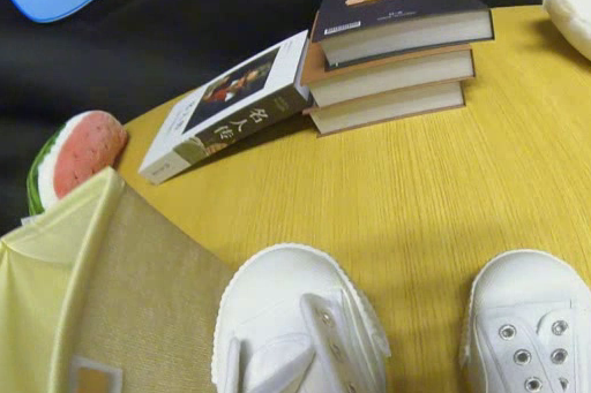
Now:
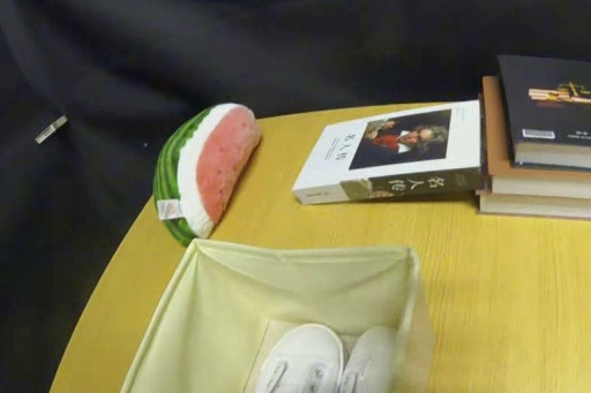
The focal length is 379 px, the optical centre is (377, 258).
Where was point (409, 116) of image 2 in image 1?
[242, 67]
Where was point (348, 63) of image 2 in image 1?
[193, 42]
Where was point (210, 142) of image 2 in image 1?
[64, 151]
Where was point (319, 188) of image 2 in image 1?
[159, 162]
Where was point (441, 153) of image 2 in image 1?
[261, 86]
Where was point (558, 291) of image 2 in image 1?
[418, 193]
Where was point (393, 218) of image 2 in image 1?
[233, 169]
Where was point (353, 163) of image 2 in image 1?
[187, 126]
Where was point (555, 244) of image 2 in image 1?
[410, 145]
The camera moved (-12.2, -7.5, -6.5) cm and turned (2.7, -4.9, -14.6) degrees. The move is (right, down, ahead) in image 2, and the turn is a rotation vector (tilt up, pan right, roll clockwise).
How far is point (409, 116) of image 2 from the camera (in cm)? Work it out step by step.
In image 1: (242, 67)
Lens distortion: too large to triangulate
Depth by eye ≈ 53.7 cm
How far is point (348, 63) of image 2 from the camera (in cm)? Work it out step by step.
In image 1: (193, 42)
Lens distortion: too large to triangulate
Depth by eye ≈ 68.3 cm
